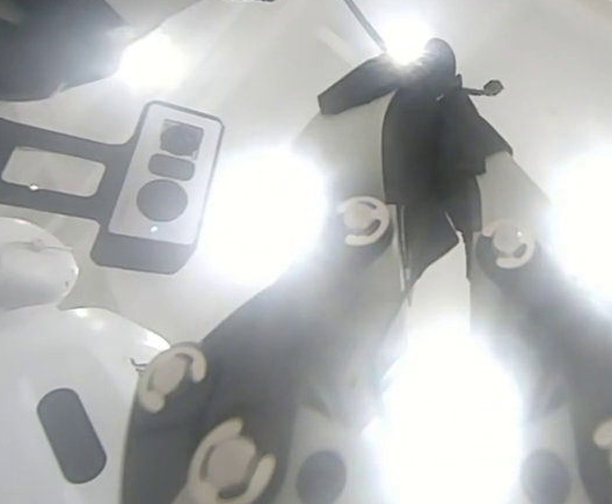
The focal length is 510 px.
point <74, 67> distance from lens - 17.8 centimeters
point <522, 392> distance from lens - 8.4 centimeters
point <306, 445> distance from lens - 7.9 centimeters
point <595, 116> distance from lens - 291.7 centimeters
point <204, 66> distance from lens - 466.6 centimeters
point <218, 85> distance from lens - 462.4 centimeters
